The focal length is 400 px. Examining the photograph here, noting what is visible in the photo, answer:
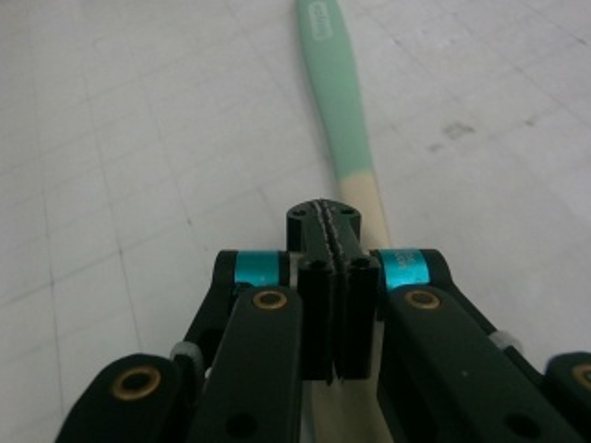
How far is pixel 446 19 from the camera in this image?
150mm

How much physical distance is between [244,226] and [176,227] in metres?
0.022

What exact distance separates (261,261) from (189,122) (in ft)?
0.266

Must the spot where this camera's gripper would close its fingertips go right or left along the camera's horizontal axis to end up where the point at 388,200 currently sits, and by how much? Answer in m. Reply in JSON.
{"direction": "right", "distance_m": 0.022}

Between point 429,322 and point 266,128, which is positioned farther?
point 266,128

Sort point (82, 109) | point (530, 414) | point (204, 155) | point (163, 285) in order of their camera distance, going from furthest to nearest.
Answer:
point (82, 109)
point (204, 155)
point (163, 285)
point (530, 414)

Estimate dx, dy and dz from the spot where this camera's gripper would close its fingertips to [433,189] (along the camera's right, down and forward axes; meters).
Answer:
(0.034, -0.015, 0.001)

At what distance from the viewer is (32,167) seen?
147mm

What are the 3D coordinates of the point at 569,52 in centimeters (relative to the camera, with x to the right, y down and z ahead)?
(8.8, -5.4, 13.2)

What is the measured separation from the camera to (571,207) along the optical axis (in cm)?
10.5

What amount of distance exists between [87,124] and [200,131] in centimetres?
5.1

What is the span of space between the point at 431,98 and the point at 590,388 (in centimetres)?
10.0

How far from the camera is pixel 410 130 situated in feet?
0.413

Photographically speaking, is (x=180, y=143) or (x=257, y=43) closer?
(x=180, y=143)

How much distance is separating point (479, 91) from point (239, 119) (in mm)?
79

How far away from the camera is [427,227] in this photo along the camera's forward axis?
0.108 m

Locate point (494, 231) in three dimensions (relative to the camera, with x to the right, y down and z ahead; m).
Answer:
(0.051, 0.003, 0.105)

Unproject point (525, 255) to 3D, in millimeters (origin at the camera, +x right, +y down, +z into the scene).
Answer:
(56, 8, 101)

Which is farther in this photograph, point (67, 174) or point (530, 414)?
point (67, 174)

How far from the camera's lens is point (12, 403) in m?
0.104

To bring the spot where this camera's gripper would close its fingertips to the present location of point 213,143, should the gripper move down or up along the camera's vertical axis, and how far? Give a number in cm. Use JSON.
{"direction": "up", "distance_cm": 3.3}

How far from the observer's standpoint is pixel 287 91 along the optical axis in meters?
0.144

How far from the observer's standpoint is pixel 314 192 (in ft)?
0.393

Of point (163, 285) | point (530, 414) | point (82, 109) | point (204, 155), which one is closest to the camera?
point (530, 414)

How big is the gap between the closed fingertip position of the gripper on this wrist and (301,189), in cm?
1.8

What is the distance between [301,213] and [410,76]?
7.4cm

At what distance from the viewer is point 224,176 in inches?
5.05
